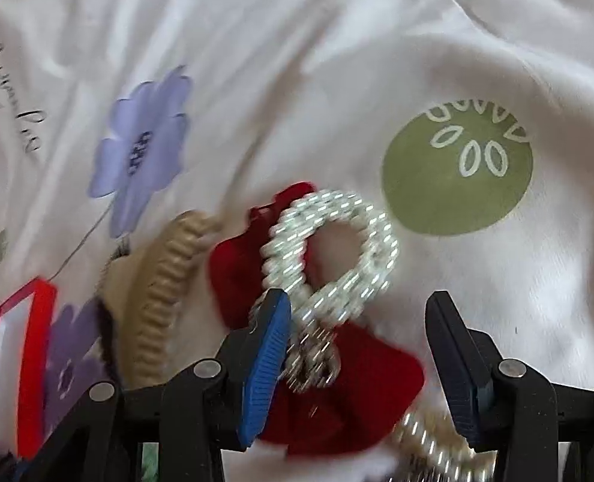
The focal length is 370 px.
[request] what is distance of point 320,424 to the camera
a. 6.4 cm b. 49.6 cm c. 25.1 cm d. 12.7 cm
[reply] d
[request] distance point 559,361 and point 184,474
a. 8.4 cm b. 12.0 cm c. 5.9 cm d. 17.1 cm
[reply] b
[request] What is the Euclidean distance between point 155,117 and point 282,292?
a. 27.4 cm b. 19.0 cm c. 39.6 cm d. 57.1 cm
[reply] a
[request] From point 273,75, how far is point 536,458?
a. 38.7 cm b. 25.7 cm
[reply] b
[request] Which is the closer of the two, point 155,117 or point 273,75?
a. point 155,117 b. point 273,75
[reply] b
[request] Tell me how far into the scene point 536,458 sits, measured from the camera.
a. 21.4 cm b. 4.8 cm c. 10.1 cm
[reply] b
